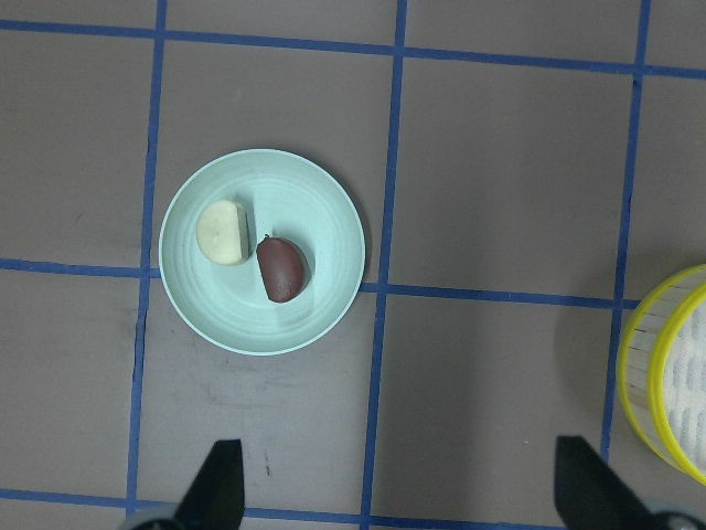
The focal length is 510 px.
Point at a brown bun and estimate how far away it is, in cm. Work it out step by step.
Location: (284, 269)
Edges: (275, 236), (291, 299)
Size in pixels = sqrt((291 - 275)**2 + (299 - 236)**2) = 65 px
True size ~ 6.2 cm
Distance from the camera = focal length * true size / size in pixels = 510 * 6.2 / 65 = 48.6 cm
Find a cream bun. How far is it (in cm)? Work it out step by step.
Location: (224, 231)
Edges: (222, 199), (222, 264)
Size in pixels = 264 - 199 = 65 px
True size ~ 6.2 cm
Distance from the camera = focal length * true size / size in pixels = 510 * 6.2 / 65 = 48.6 cm
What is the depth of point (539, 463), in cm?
52.9
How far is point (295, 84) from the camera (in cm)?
52.1
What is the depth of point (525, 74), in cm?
52.1
